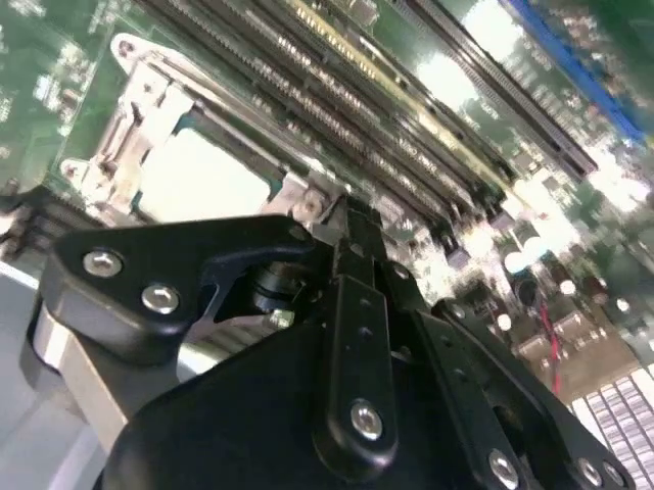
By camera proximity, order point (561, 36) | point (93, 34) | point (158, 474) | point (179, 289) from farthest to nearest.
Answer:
point (93, 34) > point (561, 36) > point (179, 289) > point (158, 474)

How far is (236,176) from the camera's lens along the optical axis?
0.494ft

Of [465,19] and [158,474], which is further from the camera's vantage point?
[465,19]

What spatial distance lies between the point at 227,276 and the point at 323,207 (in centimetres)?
7.2

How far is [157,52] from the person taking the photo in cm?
13.4

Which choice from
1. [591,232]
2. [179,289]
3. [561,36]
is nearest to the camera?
[179,289]

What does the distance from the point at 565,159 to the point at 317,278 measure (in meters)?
0.09

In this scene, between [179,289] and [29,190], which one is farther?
[29,190]

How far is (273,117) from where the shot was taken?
0.471ft

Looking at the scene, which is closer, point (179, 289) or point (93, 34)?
point (179, 289)

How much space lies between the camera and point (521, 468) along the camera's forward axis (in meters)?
0.07

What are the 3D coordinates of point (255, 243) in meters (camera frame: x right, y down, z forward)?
(-0.017, 0.000, 0.102)

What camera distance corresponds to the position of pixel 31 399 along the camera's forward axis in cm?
16.0

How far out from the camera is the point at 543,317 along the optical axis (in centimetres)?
17.3

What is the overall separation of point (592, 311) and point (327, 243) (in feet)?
0.41

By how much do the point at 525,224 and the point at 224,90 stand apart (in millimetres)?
126

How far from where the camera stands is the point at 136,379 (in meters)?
0.07

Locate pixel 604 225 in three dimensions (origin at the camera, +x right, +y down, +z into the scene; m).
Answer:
(0.112, -0.007, 0.160)

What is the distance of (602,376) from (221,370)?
162 mm

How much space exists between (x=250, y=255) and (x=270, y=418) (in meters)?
0.04

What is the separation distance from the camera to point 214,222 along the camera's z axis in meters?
0.10

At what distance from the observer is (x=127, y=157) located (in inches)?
5.93

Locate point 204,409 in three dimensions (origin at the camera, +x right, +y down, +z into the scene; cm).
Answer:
(-1.8, 2.5, 6.1)
